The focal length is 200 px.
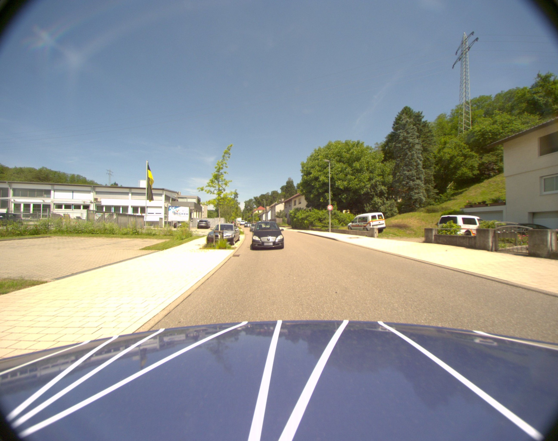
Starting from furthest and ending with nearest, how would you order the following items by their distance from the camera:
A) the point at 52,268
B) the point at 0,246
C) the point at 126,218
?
the point at 126,218 > the point at 0,246 > the point at 52,268

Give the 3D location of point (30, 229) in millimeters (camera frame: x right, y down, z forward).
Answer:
(-17419, 491, 13648)

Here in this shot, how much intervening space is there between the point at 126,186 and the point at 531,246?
140 ft

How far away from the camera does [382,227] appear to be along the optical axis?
669 inches

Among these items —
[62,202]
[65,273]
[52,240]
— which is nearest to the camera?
[65,273]

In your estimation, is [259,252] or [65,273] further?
[259,252]

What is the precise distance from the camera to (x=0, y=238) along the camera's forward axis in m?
11.6

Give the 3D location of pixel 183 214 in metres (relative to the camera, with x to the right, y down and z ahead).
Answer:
(-10.26, -0.90, 20.81)

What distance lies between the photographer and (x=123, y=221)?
21.4 metres

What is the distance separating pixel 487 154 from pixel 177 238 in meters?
39.4

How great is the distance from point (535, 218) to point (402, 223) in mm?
8329

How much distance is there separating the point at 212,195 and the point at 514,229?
1416 centimetres

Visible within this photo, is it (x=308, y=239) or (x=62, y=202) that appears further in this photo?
(x=62, y=202)

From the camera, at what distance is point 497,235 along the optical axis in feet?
25.3

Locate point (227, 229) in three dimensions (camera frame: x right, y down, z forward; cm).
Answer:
(-414, 51, 1540)

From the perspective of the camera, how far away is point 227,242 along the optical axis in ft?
35.9

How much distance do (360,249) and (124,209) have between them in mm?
41068

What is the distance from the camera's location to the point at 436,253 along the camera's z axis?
8579mm

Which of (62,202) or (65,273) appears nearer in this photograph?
(65,273)

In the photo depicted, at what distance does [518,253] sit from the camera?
786cm

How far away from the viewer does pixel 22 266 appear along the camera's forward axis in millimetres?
6531

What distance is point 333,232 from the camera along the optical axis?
2119cm

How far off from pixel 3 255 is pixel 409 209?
32476 mm
